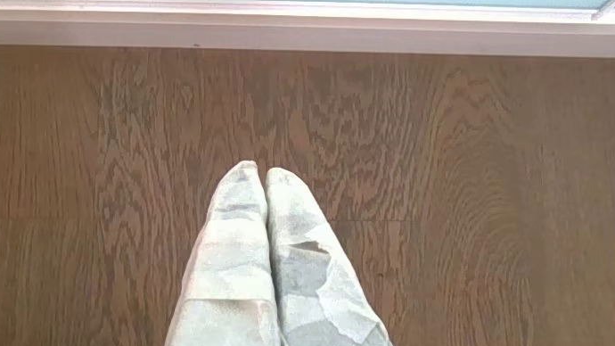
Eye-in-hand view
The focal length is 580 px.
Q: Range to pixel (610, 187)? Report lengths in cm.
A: 79.0 centimetres
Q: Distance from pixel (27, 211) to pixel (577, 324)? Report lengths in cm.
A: 67.1 centimetres
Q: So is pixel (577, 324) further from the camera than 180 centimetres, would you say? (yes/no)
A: No
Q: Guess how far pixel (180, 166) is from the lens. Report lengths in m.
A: 0.692 metres
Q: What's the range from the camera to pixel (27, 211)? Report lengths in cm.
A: 64.1 centimetres
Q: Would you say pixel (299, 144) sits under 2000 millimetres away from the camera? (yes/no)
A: Yes
